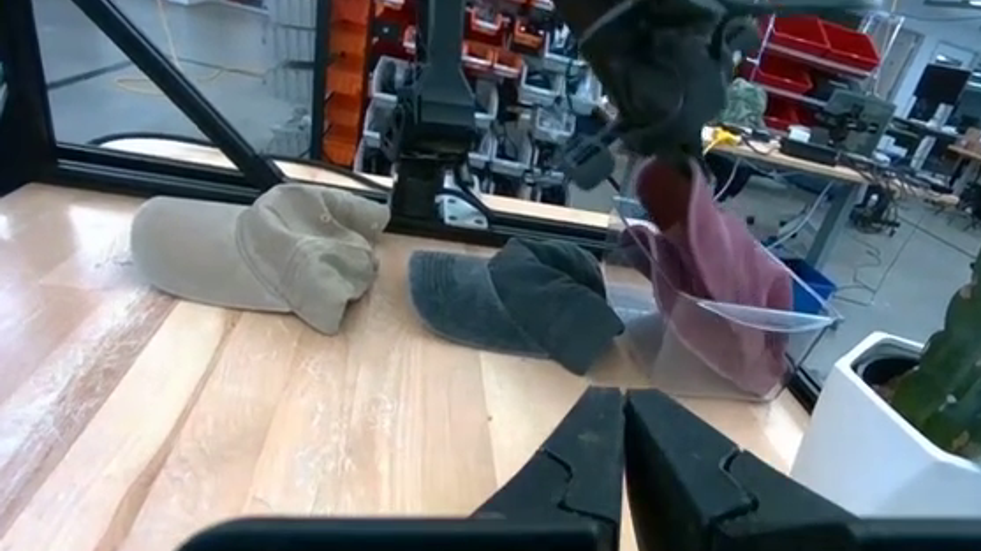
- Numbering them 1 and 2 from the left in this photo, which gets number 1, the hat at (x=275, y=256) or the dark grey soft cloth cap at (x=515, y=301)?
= the hat
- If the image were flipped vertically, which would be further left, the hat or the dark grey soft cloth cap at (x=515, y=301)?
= the hat
